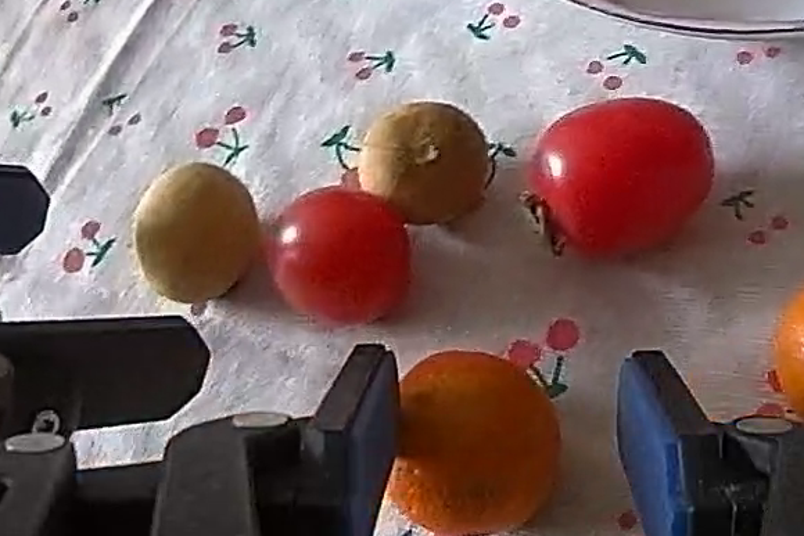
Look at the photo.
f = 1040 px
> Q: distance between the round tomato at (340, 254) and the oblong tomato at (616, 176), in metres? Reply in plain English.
The oblong tomato at (616, 176) lies at a distance from the round tomato at (340, 254) of about 0.05 m.
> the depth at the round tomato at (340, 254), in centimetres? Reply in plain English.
Along the camera's viewing axis, the round tomato at (340, 254) is 19 cm out.
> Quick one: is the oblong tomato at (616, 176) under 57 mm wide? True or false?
true
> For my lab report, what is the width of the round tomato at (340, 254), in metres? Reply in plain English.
From the image, the width of the round tomato at (340, 254) is estimated at 0.03 m.
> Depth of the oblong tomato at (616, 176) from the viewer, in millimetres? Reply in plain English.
The camera is separated from the oblong tomato at (616, 176) by 190 mm.
